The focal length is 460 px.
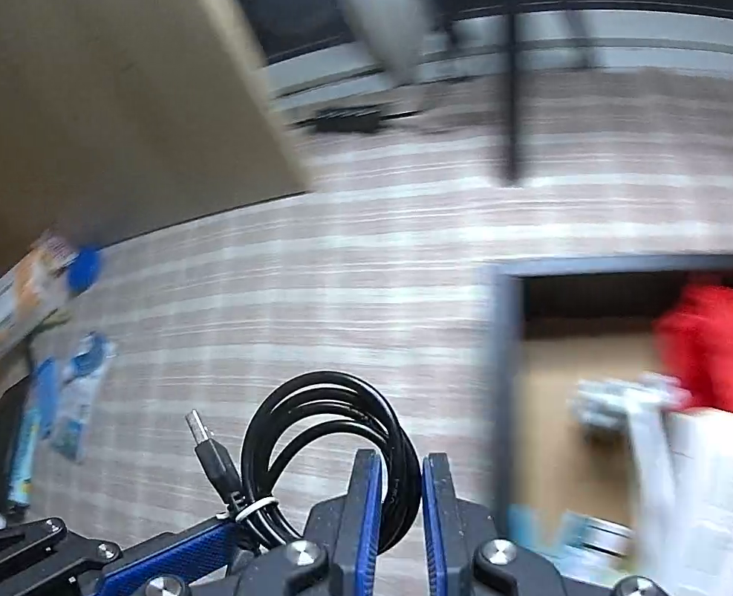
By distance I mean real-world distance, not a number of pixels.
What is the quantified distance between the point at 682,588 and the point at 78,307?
1.679ft

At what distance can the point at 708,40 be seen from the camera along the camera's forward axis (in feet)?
0.889

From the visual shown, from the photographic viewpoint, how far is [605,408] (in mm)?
172

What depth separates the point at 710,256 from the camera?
176 mm

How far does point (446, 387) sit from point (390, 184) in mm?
152

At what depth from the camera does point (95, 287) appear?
1.330 feet

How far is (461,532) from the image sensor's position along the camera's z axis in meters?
0.081

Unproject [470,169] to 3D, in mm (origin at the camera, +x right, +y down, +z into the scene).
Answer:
(70, -90, 301)

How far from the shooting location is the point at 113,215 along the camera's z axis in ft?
1.268

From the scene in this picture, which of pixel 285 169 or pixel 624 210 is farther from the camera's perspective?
pixel 285 169

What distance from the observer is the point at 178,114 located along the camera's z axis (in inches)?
11.50

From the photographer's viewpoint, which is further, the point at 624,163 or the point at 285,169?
the point at 285,169

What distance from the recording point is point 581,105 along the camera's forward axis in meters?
0.294

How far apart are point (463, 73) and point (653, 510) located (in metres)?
0.345

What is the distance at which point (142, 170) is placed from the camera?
1.113ft

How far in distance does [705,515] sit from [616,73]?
333 mm

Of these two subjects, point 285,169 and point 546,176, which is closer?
point 546,176

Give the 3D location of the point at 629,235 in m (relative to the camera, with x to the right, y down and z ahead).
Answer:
(0.157, -0.041, 0.242)

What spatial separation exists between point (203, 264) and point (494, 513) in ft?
0.936

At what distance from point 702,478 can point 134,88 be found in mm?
384

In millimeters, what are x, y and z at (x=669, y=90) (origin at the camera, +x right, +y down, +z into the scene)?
(232, -172, 275)
